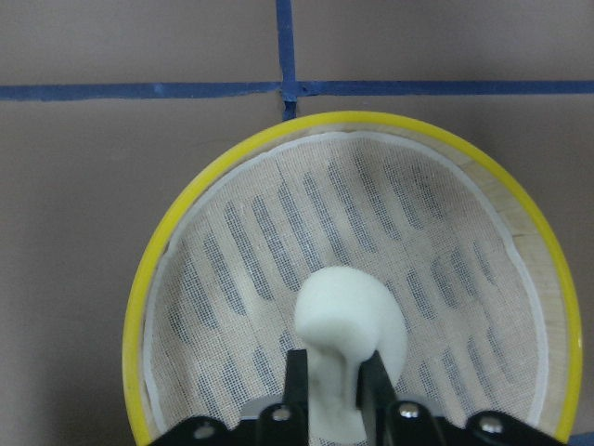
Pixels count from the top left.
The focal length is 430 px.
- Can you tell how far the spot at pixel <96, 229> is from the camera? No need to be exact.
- 24 cm
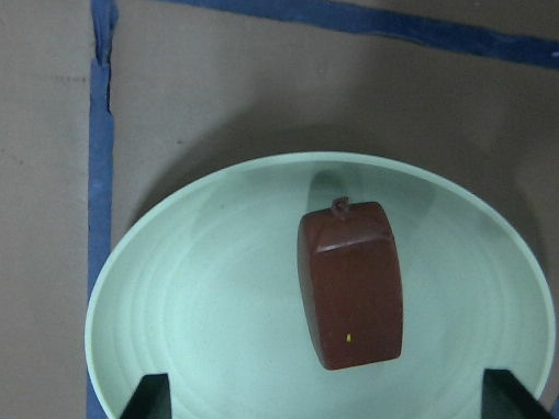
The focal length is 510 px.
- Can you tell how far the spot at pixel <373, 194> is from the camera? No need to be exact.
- 21 cm
